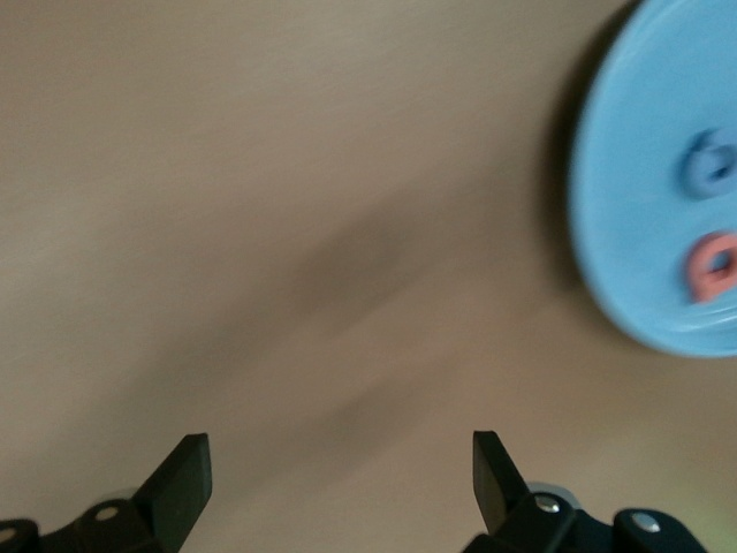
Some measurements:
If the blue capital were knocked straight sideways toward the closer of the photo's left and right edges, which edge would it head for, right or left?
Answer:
Right
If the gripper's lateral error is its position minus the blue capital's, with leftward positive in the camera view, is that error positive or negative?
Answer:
Positive
